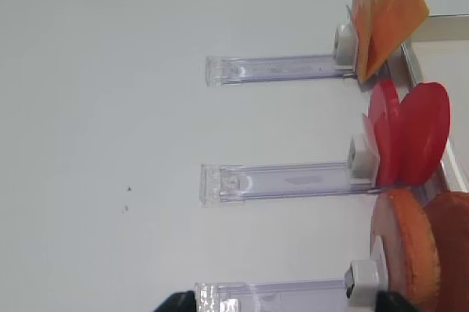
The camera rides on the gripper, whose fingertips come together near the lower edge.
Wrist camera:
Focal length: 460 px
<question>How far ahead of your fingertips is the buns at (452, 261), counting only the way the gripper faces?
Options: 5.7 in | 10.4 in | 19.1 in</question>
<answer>5.7 in</answer>
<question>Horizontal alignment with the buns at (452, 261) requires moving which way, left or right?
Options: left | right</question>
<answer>right</answer>
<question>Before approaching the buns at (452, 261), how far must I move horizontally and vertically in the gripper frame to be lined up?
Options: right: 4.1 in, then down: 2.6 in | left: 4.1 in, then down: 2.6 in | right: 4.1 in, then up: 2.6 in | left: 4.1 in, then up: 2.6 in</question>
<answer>right: 4.1 in, then down: 2.6 in</answer>
